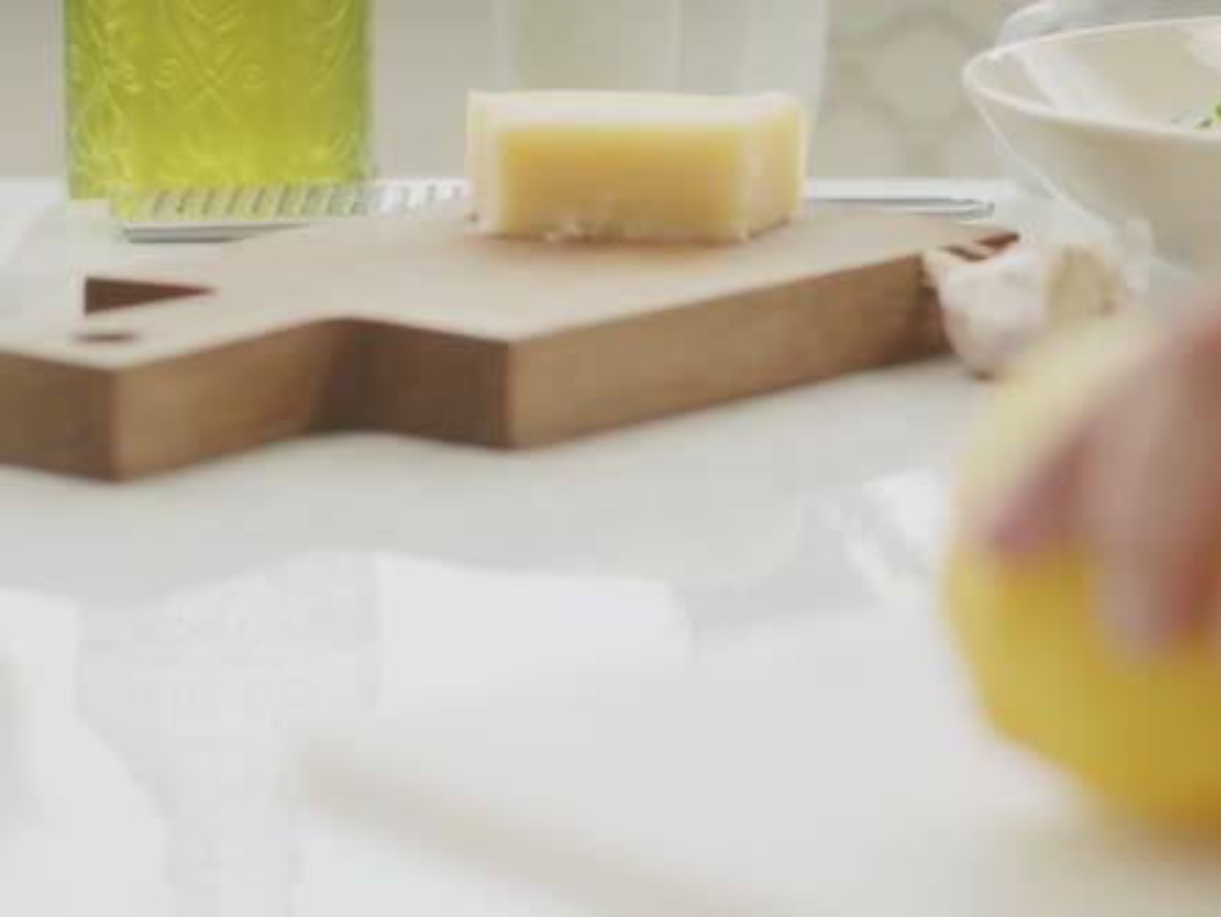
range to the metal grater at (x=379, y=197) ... 136 cm
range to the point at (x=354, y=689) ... 92 cm
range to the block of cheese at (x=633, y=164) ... 122 cm
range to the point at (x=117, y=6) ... 136 cm
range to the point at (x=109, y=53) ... 137 cm
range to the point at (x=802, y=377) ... 118 cm
